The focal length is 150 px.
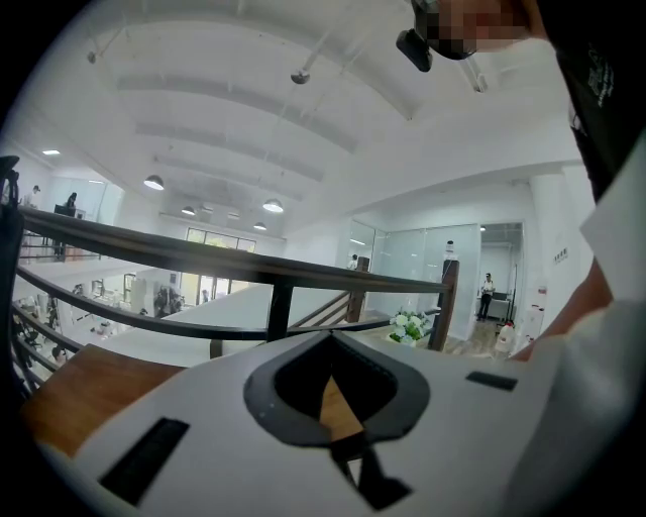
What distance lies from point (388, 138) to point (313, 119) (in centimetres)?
152.5

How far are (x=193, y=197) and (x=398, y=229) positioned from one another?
7.872 metres

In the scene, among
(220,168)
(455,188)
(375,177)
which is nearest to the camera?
(455,188)

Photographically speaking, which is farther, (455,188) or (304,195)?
(304,195)

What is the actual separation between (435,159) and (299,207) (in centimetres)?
477.6

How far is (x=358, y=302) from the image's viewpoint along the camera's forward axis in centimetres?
266.1

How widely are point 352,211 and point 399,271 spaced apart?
2.307 m

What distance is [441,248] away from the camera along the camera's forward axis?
3.141 metres

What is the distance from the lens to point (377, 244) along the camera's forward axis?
4.577 meters

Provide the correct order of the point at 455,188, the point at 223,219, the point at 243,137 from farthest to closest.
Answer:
the point at 223,219 > the point at 243,137 > the point at 455,188

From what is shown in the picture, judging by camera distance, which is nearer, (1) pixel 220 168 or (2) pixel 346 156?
(2) pixel 346 156

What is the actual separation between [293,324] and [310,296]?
0.482 m

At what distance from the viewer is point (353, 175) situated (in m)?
3.055

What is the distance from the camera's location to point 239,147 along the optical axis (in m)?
3.168

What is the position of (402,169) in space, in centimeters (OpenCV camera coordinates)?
(116.9, -136.3, 200.9)

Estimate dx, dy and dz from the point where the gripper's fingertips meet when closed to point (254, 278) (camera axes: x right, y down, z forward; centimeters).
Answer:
(-19.4, 0.0, 26.5)

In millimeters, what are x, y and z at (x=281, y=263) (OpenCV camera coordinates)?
(-123, 15, 407)

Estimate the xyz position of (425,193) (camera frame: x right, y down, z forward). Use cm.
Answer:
(138.6, -89.9, 181.7)

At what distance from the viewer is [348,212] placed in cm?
307.8

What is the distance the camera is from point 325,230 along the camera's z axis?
428.0cm

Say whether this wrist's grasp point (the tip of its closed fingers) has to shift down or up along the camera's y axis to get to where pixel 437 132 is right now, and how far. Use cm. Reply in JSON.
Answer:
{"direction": "up", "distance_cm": 180.7}

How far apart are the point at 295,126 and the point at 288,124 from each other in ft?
0.514

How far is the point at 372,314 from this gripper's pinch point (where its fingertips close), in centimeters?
445.4

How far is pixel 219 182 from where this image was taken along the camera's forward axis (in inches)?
181.59

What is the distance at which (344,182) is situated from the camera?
10.884 ft

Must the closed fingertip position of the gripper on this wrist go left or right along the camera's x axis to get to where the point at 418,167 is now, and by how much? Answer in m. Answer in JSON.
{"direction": "right", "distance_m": 1.290}

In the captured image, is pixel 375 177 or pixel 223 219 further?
pixel 223 219
